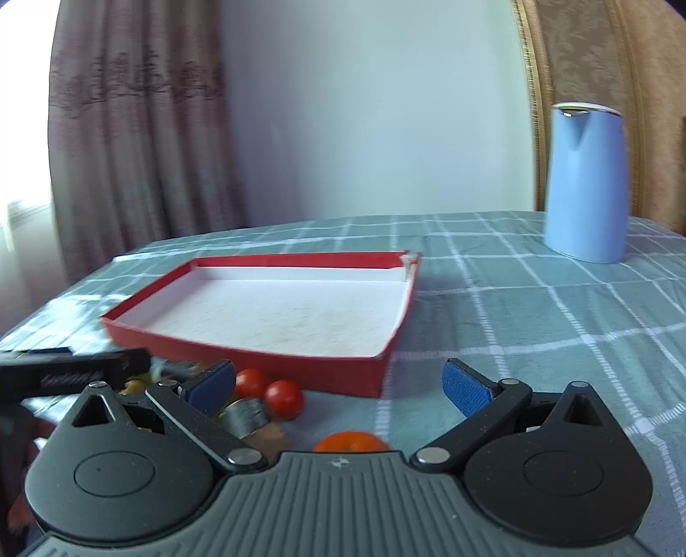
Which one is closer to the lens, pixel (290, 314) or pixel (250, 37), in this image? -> Pixel (290, 314)
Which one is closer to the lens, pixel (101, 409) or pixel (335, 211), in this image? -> Pixel (101, 409)
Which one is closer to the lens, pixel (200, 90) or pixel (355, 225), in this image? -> Pixel (355, 225)
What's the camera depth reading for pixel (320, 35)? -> 0.975 metres
